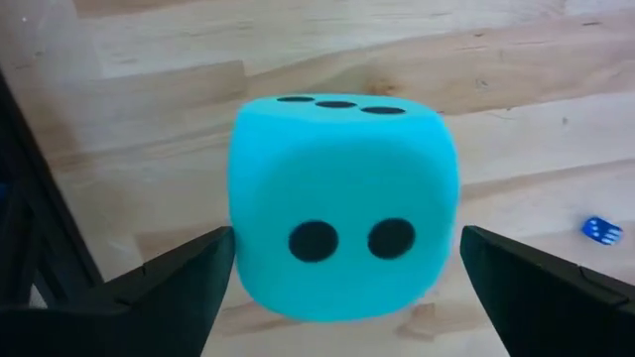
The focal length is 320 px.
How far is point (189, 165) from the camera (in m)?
0.173
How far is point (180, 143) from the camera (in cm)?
16.8
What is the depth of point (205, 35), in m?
0.150
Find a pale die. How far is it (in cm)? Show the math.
Position in the image: (342, 199)
Edge pixels: (229, 207), (456, 207)
Apparent size = 456 - 229 = 227 px
Real size ~ 7.1 cm
Distance from the camera = focal length * real size / apparent size = 320 * 7.1 / 227 = 10.0 cm
